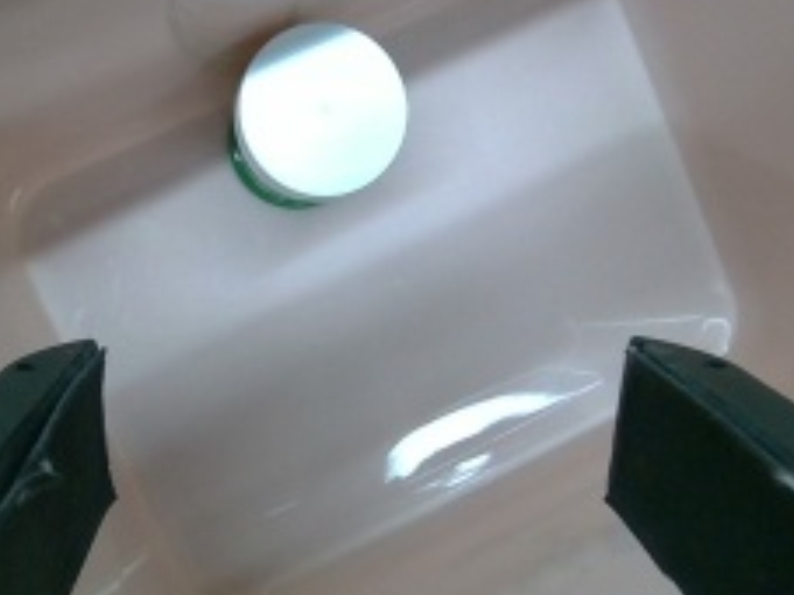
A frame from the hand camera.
The white-capped bottle is roughly 4.1 cm across.
Between the pink box and the white-capped bottle, the one closer to the camera is the white-capped bottle.
